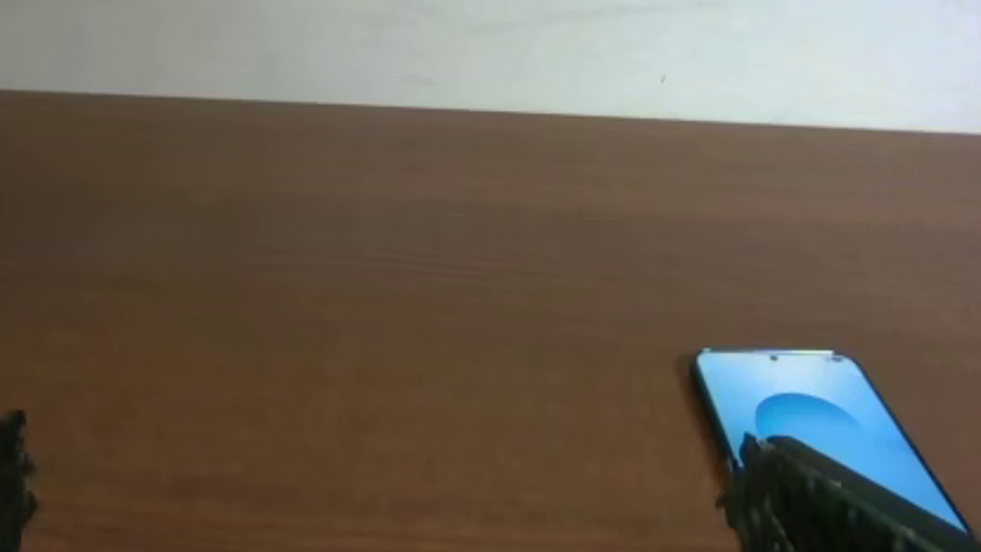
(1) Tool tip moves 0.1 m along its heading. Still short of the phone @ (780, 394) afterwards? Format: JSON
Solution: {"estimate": true}
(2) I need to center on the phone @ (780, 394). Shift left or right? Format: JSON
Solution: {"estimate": "right"}
